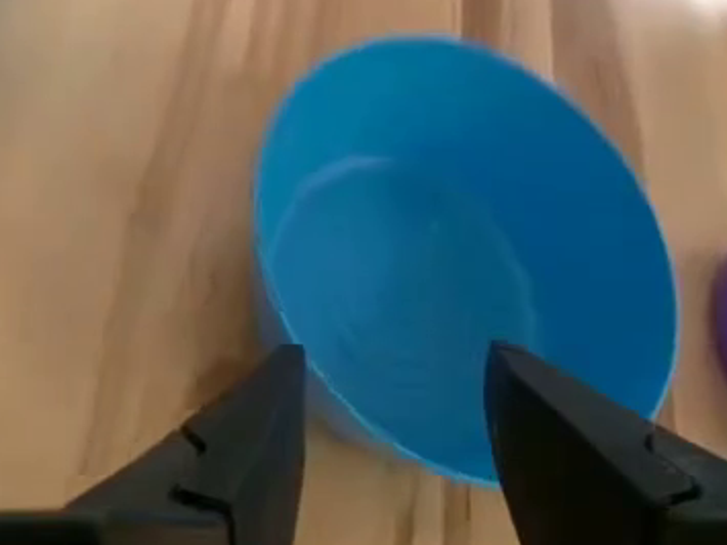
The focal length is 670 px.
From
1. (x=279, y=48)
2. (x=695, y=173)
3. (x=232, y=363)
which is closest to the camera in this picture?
(x=232, y=363)

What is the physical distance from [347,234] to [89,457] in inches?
3.61

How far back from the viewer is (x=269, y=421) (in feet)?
0.248

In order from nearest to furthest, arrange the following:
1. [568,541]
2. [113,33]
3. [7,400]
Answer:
[568,541] < [7,400] < [113,33]

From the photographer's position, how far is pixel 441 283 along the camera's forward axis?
202 millimetres

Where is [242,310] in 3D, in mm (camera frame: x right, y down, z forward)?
(-33, 10, 177)

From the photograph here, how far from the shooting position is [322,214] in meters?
0.195

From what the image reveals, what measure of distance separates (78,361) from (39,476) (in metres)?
0.027

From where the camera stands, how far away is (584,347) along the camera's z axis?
18.8 cm

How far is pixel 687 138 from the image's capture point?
0.949ft

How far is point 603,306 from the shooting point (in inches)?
7.41

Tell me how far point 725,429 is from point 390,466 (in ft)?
0.431

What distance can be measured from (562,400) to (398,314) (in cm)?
11.1

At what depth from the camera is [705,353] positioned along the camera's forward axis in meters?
0.244

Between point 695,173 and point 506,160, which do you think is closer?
point 506,160

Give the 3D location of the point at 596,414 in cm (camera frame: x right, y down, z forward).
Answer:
(2.8, 1.7, 8.0)

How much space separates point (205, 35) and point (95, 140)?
0.053 m

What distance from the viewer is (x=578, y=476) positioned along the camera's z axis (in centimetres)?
7.5

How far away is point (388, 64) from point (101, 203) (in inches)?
3.37

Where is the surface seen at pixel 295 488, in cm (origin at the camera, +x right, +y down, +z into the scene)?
(-1.0, 3.0, 9.2)

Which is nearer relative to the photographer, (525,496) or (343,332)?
(525,496)

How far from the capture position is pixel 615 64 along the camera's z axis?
28.9 centimetres

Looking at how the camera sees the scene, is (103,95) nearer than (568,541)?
No
